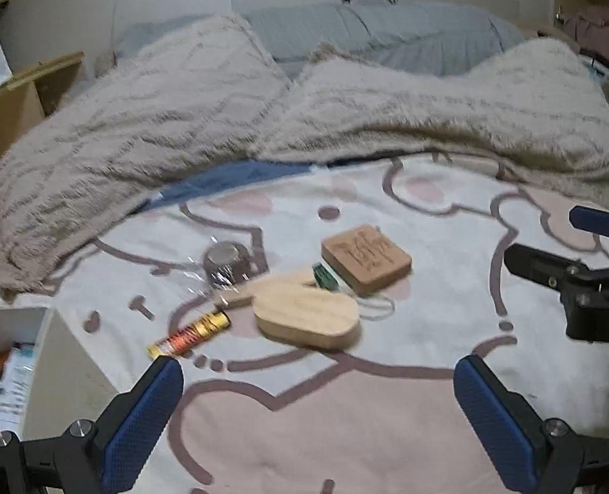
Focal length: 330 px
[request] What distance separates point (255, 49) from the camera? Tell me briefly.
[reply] Measured from the camera, point (255, 49) is 61.9 cm away.
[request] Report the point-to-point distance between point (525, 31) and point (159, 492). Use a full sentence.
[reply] The real-world distance between point (525, 31) and point (159, 492) is approximately 136.9 cm.
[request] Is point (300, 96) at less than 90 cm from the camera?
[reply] Yes.
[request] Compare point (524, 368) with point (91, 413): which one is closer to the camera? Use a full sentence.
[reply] From the camera's viewpoint, the closer of point (524, 368) and point (91, 413) is point (91, 413).
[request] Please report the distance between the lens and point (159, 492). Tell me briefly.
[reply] The distance between the lens and point (159, 492) is 16.4 cm.
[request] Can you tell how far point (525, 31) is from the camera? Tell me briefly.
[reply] Measured from the camera, point (525, 31) is 73.4 cm away.
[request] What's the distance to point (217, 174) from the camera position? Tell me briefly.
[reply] The camera depth at point (217, 174) is 46.6 cm.
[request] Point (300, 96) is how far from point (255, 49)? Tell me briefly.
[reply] The distance of point (255, 49) from point (300, 96) is about 19.9 cm.
